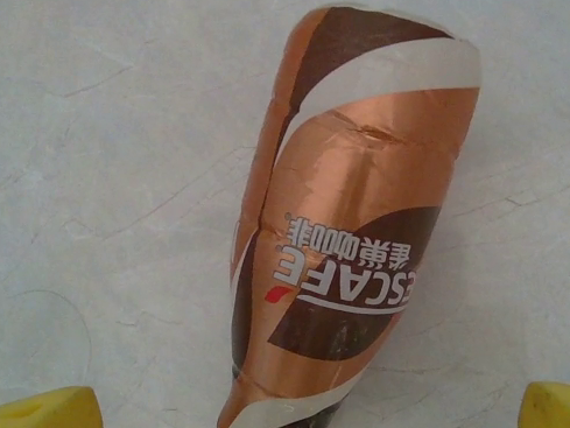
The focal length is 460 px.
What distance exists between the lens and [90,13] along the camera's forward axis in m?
0.216

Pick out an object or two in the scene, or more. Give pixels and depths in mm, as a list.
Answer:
- Nescafe bottle (340,259): 117 mm

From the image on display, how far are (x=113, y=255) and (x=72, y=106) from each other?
72 millimetres

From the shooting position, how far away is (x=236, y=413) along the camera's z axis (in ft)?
0.459

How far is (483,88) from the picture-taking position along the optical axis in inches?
6.43

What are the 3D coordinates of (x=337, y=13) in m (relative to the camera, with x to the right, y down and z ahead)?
(0.013, -0.049, 0.114)

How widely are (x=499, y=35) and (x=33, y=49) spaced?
0.676 ft

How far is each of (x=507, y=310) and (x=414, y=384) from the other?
0.042m

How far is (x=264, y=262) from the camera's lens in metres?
0.124

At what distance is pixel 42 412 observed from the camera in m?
0.077

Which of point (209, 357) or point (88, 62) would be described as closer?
point (209, 357)

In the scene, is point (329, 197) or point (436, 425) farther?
point (436, 425)

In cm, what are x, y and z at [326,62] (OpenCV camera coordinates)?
(1.0, -3.7, 11.4)

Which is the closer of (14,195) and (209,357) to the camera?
(209,357)

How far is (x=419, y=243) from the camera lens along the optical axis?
12.1 centimetres

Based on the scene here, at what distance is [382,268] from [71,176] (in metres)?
0.156

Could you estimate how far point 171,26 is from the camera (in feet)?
0.666

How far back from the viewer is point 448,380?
0.515 feet
